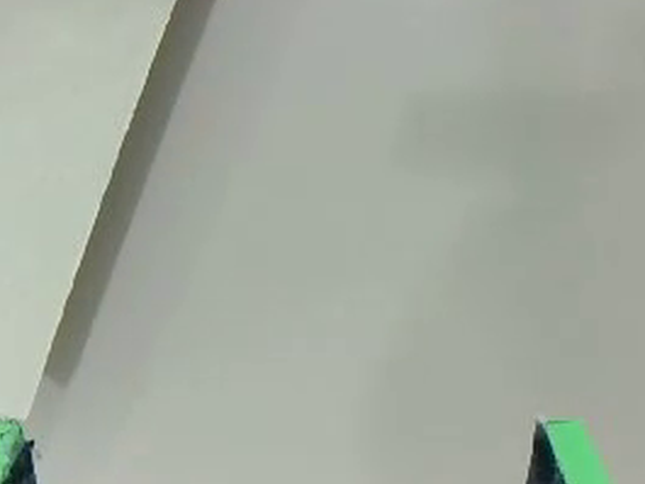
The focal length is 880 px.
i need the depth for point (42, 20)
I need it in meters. 0.285 m.
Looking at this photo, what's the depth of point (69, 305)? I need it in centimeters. 34.6 cm.
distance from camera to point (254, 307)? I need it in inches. 13.7 in.
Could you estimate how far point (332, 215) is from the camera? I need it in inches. 13.6 in.
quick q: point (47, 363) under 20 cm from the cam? No.
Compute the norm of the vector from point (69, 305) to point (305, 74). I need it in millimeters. 133 mm.
